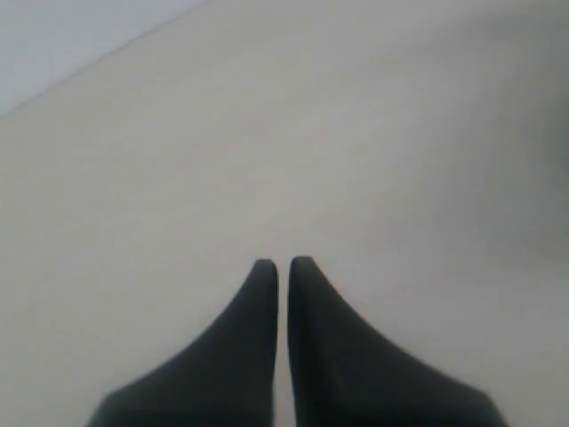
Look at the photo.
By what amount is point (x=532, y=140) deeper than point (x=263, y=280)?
~16.3 centimeters
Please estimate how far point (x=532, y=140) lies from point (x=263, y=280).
~22.9 centimeters
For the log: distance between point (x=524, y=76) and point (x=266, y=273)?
~25.8 centimeters
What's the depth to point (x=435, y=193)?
~27.3 centimeters
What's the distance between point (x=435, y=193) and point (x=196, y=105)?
~23.8 centimeters
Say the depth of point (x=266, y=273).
~10.5 centimeters
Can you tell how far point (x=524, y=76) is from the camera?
~28.5 centimeters
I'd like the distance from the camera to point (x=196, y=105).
~41.1 centimeters
